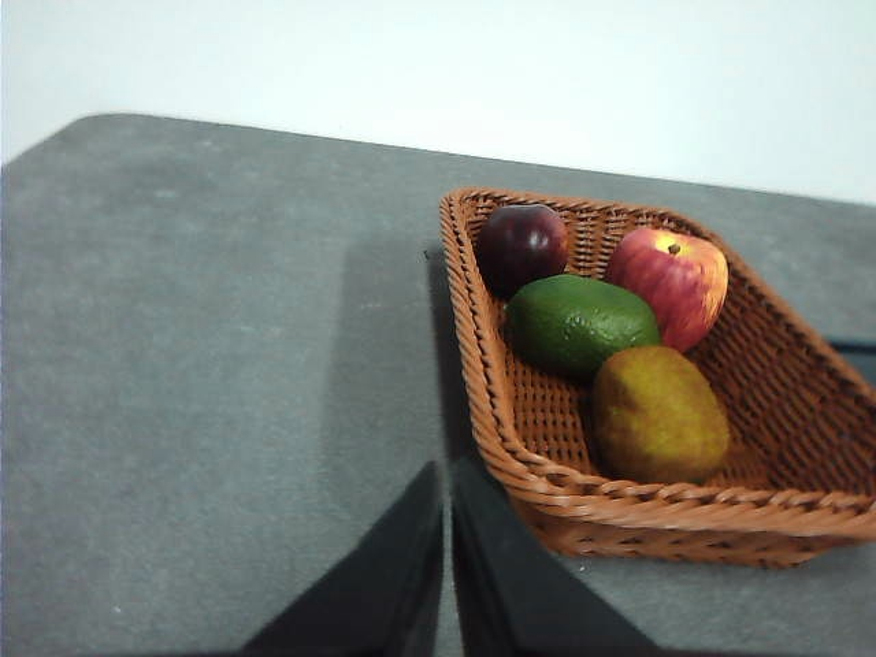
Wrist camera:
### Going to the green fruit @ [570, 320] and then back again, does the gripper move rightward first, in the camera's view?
yes

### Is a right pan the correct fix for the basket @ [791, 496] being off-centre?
yes

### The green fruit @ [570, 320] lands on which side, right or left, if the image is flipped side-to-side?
left

